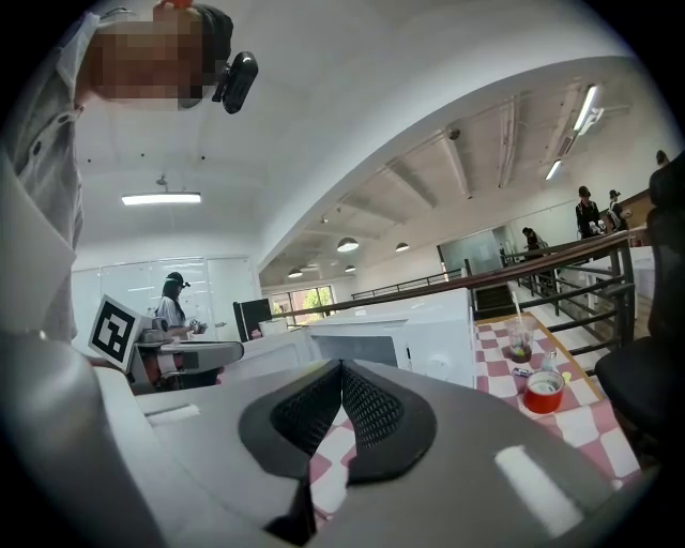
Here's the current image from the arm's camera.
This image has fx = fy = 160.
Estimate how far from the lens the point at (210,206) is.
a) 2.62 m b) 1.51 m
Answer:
a)
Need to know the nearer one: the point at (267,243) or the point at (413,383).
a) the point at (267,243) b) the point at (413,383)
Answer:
b)
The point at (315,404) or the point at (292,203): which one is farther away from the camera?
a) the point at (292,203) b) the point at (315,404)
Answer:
a)
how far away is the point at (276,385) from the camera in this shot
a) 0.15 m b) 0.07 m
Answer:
b)
